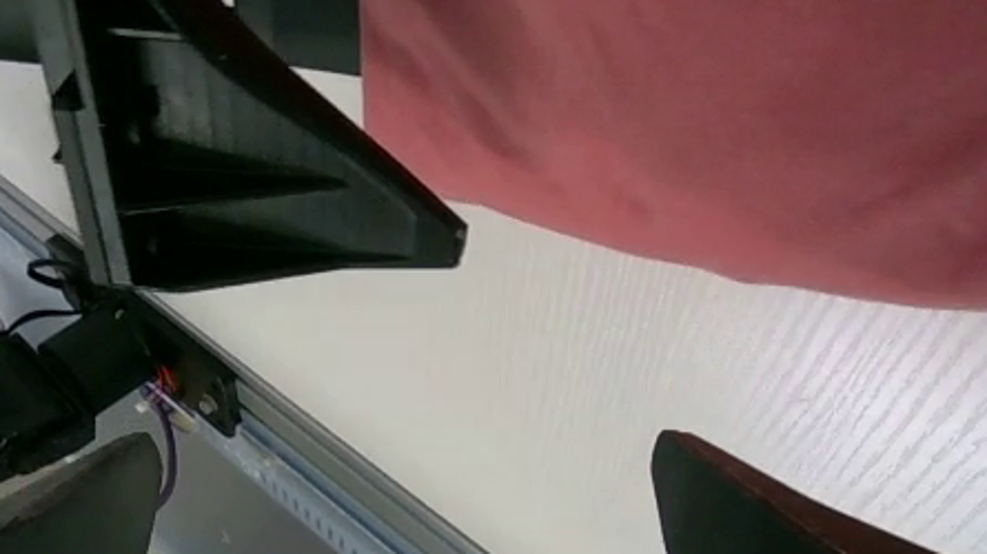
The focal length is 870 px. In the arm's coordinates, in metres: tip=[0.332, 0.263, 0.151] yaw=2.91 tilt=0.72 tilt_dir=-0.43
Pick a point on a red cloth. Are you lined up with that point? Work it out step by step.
Red cloth: pixel (795, 45)
Spot straight below the gripper: (748, 131)
Gap right in the picture ~ 0.005 m
Gap up in the picture ~ 0.026 m
Picture right, in the arm's axes = (cos(yaw), sin(yaw)) = (cos(2.91), sin(2.91)) = (-0.973, 0.230)
Picture up, in the arm's axes = (-sin(yaw), cos(yaw)) = (-0.230, -0.973)
Move = gap right * picture right + gap up * picture up = 0.005 * (-0.973, 0.230) + 0.026 * (-0.230, -0.973) = (-0.011, -0.024) m
Goal = tip + move = (0.332, 0.263) + (-0.011, -0.024) = (0.321, 0.239) m
Length of the move = sqrt((-0.011)**2 + (-0.024)**2) = 0.026 m
Lined up (within 0.02 m)? 0.026 >= 0.02, so no
